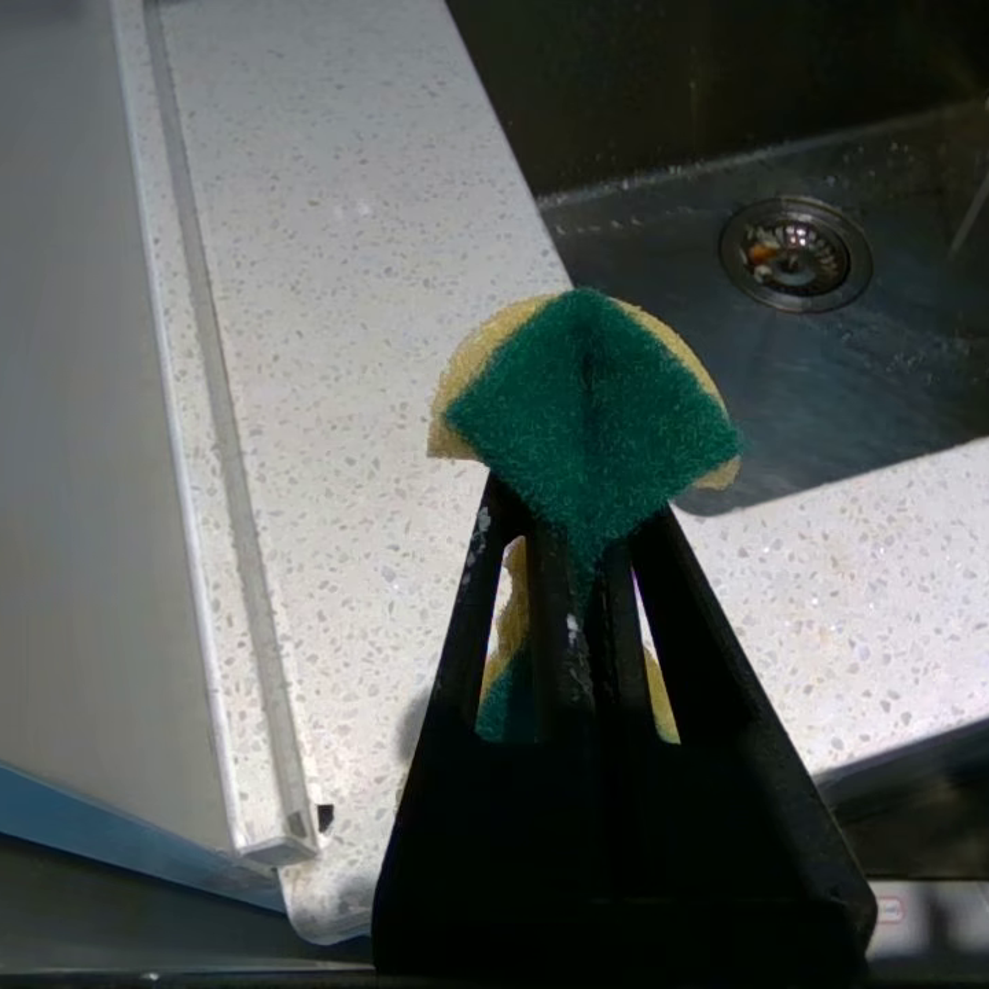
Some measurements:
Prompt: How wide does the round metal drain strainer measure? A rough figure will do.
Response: 120 mm

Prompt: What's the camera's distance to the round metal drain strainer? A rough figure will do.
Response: 710 mm

